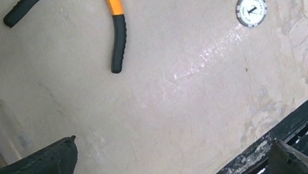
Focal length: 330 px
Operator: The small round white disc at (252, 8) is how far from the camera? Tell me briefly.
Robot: About 14.8 inches.
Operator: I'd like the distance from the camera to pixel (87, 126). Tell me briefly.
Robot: About 14.2 inches from the camera.
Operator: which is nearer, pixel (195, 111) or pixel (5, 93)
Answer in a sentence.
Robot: The nearer one is pixel (5, 93).
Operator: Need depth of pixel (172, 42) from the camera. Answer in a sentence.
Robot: It's roughly 14.3 inches from the lens.
